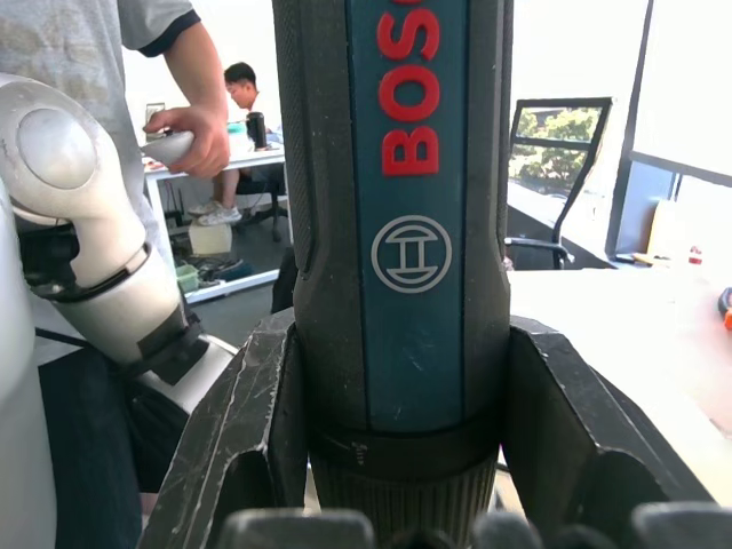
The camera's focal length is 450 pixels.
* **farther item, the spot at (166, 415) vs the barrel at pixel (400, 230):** the spot at (166, 415)
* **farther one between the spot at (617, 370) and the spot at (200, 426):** the spot at (617, 370)
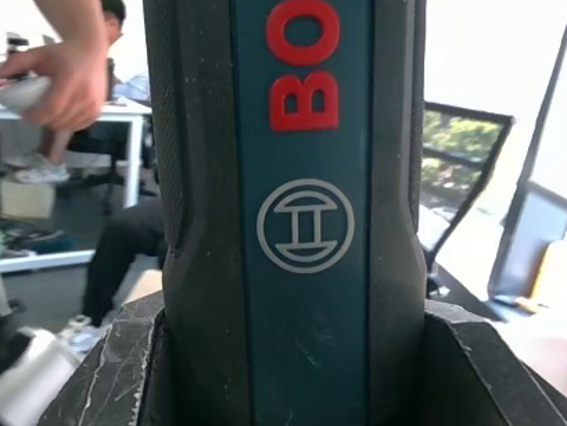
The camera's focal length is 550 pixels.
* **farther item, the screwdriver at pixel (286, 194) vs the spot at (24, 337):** the spot at (24, 337)
